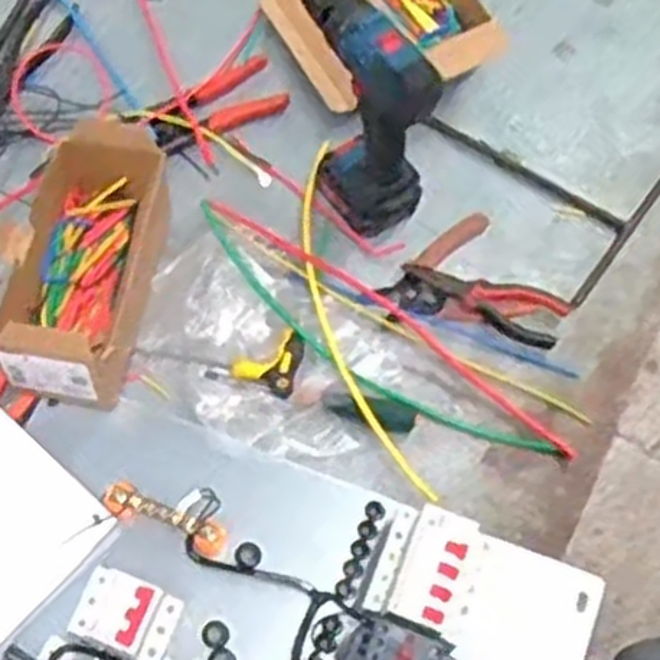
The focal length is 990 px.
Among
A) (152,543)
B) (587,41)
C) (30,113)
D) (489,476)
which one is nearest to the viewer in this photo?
(152,543)

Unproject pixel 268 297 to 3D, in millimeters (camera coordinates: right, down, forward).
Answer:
(-56, -29, 905)

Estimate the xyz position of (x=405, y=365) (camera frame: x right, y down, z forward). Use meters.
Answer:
(0.067, 0.032, 0.904)

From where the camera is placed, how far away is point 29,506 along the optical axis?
2.727 feet

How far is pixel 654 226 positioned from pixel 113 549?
1.932 feet

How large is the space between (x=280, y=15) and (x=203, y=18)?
11.2 centimetres

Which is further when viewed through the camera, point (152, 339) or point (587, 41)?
point (587, 41)

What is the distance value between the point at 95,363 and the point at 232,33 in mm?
483

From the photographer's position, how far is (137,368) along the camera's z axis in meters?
0.901

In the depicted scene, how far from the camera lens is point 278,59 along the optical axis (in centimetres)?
103.9

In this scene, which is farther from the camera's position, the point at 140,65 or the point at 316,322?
the point at 140,65

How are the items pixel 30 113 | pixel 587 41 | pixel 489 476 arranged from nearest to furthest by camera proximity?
pixel 489 476 < pixel 30 113 < pixel 587 41

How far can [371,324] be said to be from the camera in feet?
3.002

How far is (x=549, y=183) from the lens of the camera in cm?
99.9

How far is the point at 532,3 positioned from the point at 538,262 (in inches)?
12.13

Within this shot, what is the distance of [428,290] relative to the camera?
92.8 centimetres

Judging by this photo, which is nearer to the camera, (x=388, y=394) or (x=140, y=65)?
(x=388, y=394)

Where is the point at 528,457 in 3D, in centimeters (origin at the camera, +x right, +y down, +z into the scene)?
(16.9, 11.1, 87.9)

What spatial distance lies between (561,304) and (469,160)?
180 millimetres

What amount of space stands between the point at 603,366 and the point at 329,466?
261 millimetres

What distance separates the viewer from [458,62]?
1.013 metres

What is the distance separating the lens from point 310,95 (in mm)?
1026

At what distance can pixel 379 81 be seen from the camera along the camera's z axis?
2.655 ft
